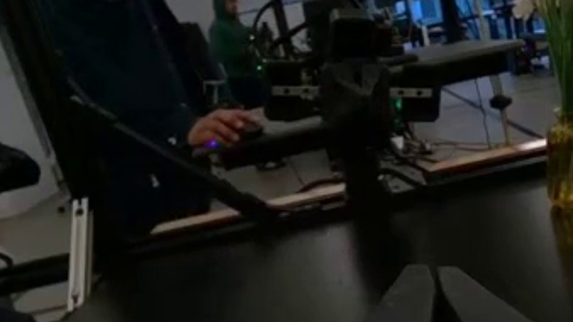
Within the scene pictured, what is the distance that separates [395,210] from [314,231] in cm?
11.3

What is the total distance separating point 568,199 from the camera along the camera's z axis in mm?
585

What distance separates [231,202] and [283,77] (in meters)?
0.235

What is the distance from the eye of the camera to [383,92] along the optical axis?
0.588 meters

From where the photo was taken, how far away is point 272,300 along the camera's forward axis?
0.567 meters

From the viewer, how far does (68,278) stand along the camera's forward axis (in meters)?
0.795

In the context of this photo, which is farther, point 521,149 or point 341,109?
point 521,149

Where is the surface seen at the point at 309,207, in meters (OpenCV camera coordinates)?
(0.035, 0.066, 0.785)

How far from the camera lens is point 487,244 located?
1.822ft

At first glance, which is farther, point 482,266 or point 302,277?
point 302,277

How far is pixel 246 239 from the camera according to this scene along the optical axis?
0.773 meters

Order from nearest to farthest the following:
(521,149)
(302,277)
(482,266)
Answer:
(482,266) → (302,277) → (521,149)

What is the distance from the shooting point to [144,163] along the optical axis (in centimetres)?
87.3

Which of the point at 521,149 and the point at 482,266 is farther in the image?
the point at 521,149

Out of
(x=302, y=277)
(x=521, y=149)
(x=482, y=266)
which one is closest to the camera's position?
(x=482, y=266)

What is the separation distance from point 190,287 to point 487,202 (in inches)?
14.88

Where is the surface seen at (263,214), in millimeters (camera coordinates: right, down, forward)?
(-29, 75, 777)

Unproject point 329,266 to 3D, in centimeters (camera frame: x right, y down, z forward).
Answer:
(4.9, 11.8, 61.0)

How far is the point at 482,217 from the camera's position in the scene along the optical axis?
63.1 centimetres

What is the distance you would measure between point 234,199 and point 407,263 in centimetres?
28.9

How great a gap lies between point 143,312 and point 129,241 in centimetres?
22.9

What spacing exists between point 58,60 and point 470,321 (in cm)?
77.0

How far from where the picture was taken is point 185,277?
696 millimetres
